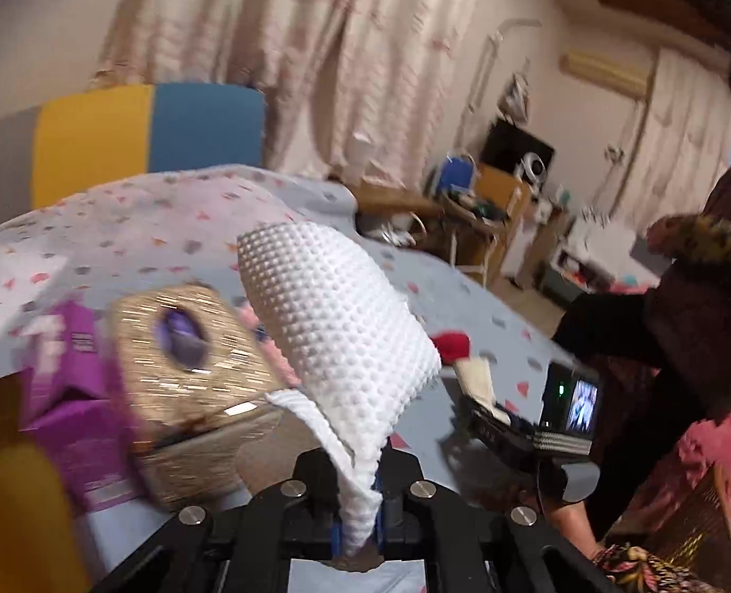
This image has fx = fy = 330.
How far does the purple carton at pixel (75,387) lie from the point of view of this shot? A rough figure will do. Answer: 12 cm
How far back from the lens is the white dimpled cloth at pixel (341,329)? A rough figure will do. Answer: 10 cm
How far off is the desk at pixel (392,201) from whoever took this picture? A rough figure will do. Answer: 114 cm
